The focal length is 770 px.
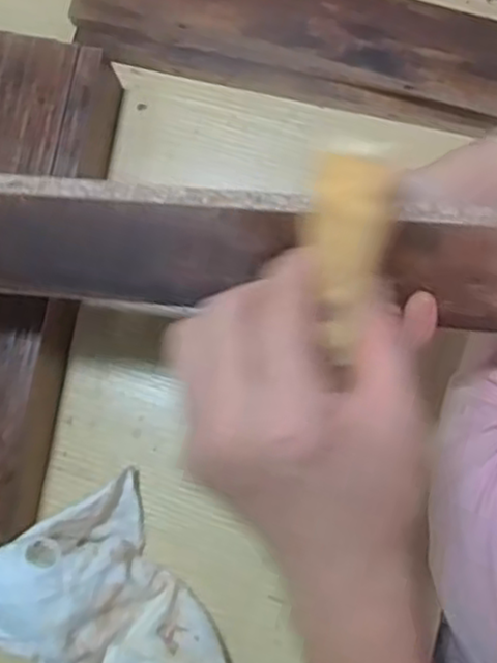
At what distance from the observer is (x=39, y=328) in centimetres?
46.7

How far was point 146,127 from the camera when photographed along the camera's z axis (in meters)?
0.544

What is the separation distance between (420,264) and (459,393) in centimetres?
12.6

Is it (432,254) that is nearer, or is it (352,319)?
(352,319)

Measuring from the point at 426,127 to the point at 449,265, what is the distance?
22.4cm

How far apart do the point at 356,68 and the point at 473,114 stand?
0.086m

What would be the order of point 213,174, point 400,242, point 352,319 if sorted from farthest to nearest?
point 213,174 > point 400,242 > point 352,319

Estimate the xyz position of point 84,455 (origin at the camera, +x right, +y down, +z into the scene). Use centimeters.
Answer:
(-10.8, 8.0, 51.9)

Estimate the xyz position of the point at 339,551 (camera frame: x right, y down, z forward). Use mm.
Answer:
(34, 80, 291)

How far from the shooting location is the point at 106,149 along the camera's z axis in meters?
0.534

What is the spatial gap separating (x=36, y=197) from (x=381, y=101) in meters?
0.276

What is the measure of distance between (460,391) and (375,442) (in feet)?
0.614

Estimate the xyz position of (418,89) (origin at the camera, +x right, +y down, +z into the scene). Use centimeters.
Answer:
(11.4, -16.2, 49.3)

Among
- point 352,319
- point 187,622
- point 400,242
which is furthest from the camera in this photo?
point 187,622

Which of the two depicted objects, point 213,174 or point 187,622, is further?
point 213,174

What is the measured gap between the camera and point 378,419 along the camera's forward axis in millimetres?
273

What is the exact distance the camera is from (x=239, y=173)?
21.10 inches

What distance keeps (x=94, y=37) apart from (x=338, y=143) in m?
0.192

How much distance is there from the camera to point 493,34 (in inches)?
19.05

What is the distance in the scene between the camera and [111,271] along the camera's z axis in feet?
1.237

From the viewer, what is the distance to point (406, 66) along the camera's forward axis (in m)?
0.489

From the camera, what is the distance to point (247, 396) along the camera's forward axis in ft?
0.875
